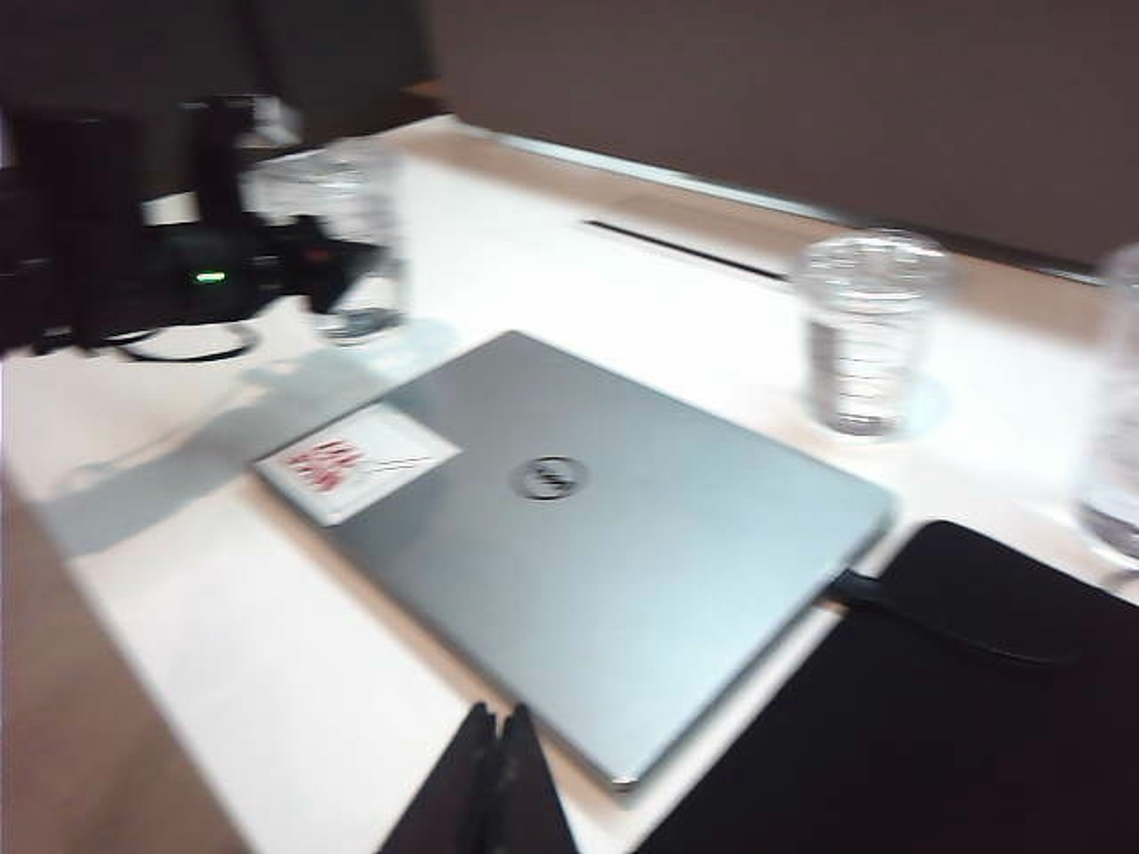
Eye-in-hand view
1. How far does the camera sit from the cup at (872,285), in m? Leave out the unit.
0.465
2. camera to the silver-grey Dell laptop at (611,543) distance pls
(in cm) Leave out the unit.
42.9
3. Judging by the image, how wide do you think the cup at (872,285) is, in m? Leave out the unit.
0.071
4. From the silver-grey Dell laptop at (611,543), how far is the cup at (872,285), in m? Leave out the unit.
0.211
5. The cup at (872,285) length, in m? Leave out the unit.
0.124
